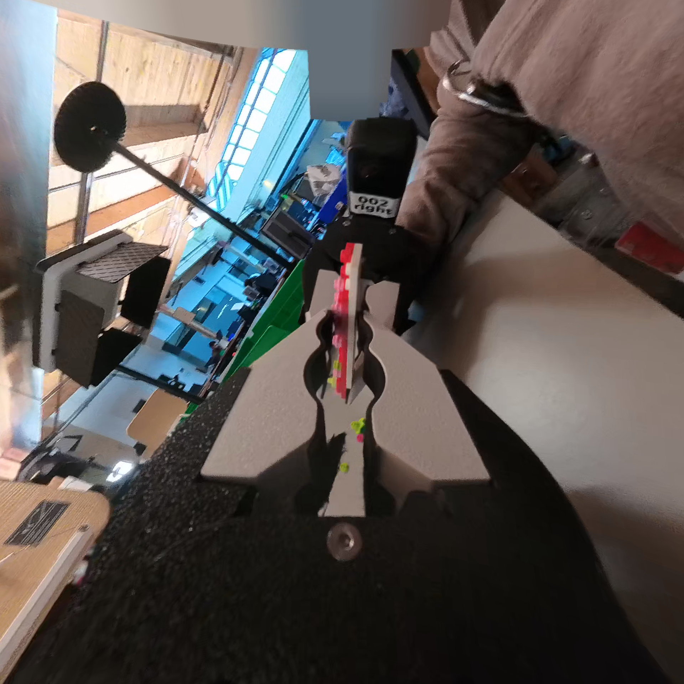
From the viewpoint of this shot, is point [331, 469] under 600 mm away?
Yes
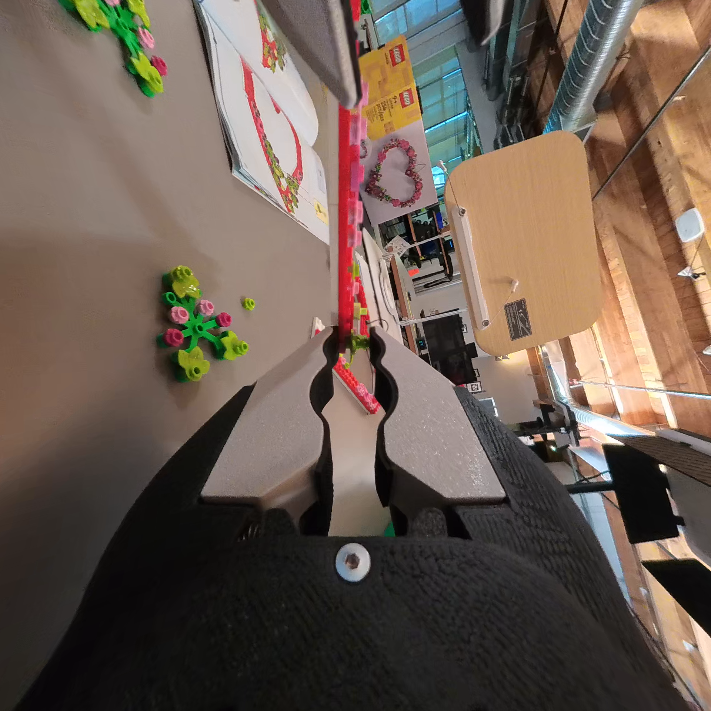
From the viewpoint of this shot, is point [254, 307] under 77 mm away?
No
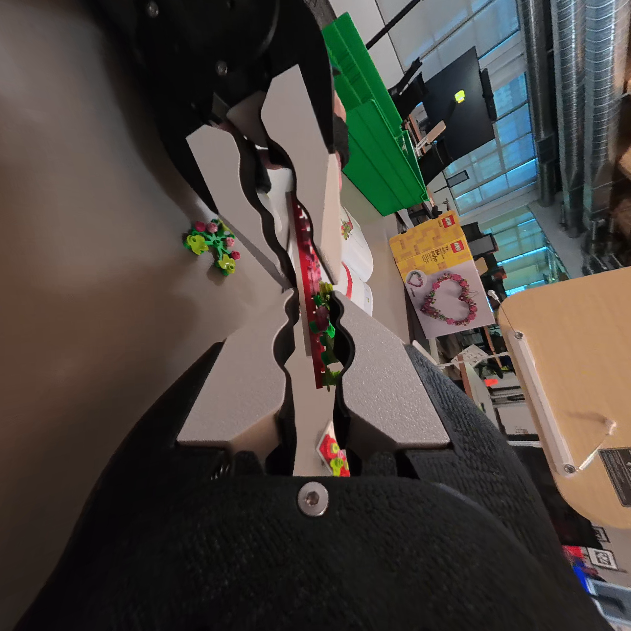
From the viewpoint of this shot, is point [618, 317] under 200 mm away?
No
